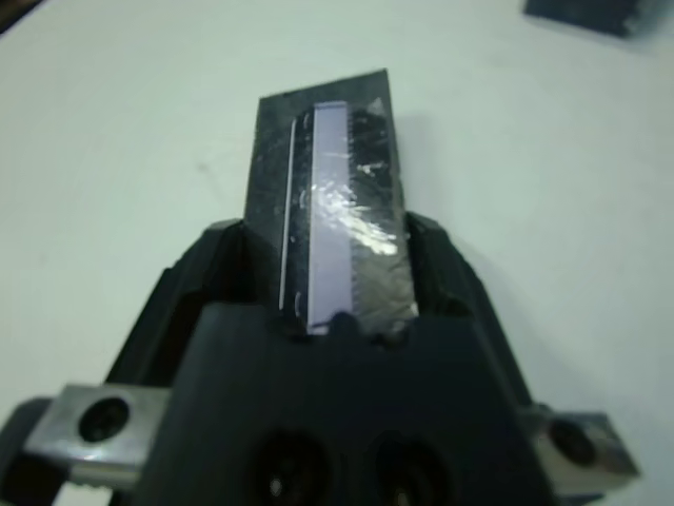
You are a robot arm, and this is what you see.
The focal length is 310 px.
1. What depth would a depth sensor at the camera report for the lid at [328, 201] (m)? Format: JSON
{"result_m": 0.102}
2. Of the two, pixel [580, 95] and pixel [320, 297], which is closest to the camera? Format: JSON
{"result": "pixel [320, 297]"}
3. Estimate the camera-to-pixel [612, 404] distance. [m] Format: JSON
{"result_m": 0.095}
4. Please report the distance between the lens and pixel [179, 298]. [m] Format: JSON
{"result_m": 0.072}
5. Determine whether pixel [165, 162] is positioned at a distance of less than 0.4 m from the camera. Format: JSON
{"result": true}
